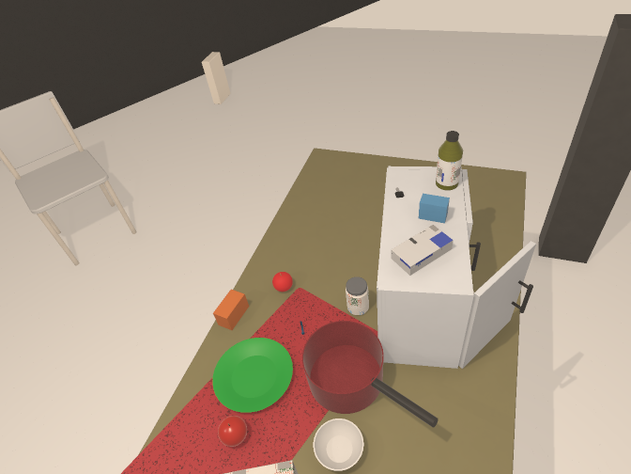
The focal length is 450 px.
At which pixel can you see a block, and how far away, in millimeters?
[434,208], 1086 millimeters

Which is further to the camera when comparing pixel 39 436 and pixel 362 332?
pixel 39 436

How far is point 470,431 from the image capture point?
41.74 inches

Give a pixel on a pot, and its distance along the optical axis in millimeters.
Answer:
(350, 369), 1202 millimeters

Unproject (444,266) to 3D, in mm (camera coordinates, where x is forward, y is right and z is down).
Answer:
(1013, 291, 67)

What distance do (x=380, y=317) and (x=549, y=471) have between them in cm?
124.1

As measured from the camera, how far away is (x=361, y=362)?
1212 mm

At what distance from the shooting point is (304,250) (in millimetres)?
1529

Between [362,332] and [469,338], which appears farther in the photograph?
[362,332]

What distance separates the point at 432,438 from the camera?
1.06m

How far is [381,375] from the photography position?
1.11 meters

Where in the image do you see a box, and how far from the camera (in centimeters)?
(422,249), 101.3 centimeters

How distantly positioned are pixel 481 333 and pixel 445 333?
0.11m

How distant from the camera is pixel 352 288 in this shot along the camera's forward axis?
4.132ft

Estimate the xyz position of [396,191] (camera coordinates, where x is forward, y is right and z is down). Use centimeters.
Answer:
(120.7, 21.8, -12.1)

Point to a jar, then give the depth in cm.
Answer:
[357,295], 125.4 cm

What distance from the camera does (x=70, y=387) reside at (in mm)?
2242

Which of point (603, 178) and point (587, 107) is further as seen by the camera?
point (603, 178)

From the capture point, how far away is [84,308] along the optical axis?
2588 mm

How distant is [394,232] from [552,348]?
1.44m

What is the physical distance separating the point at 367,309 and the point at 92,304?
6.266ft
